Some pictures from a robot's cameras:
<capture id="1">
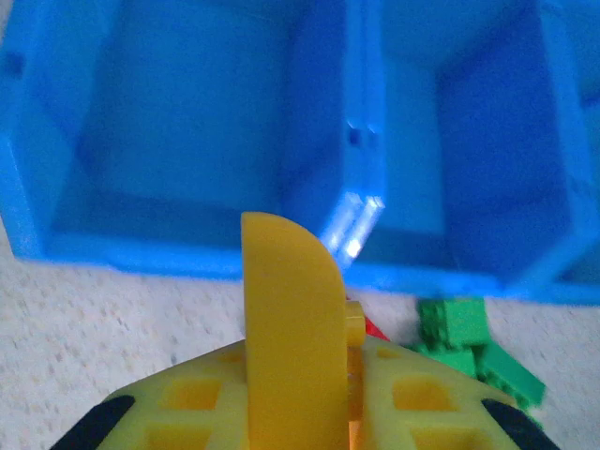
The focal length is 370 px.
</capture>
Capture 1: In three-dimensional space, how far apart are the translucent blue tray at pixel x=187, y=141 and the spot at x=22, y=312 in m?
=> Best guess: 0.146 metres.
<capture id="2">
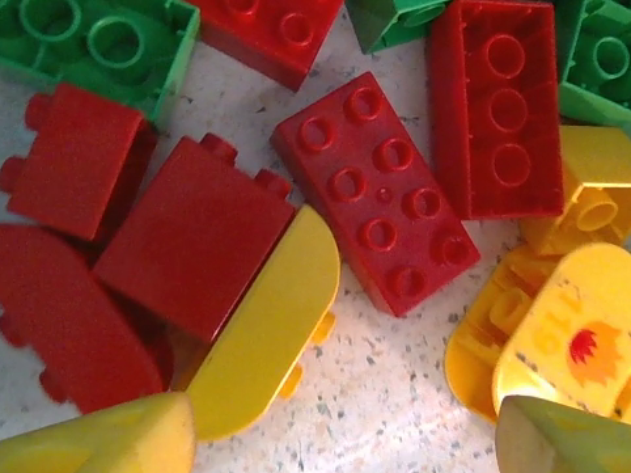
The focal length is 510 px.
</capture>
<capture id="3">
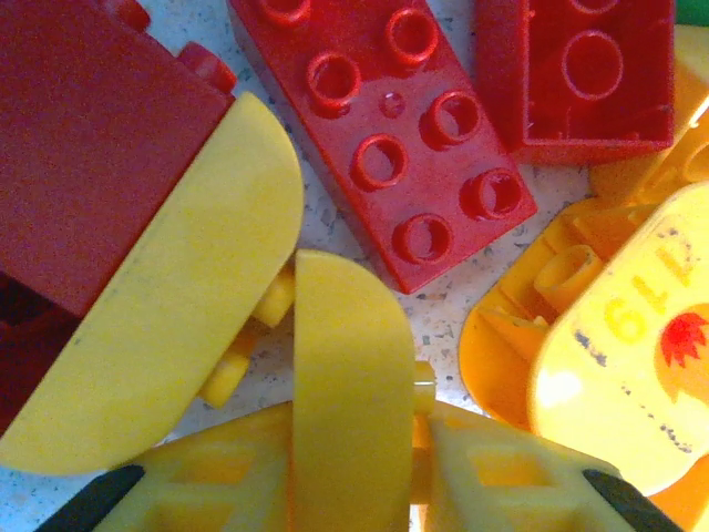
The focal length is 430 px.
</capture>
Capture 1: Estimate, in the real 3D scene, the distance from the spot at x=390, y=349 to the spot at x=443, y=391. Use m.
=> About 0.017 metres, straight-line.
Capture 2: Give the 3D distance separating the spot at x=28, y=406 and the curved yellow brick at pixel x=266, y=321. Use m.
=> Roughly 0.075 metres.
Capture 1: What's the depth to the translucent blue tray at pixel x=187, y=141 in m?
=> Its depth is about 0.260 metres.
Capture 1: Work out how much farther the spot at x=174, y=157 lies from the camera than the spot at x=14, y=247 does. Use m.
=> By about 0.091 metres.
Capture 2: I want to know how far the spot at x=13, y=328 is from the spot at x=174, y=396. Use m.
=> About 0.052 metres, straight-line.
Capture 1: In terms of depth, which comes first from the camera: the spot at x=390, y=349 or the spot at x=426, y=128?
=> Going with the spot at x=390, y=349.
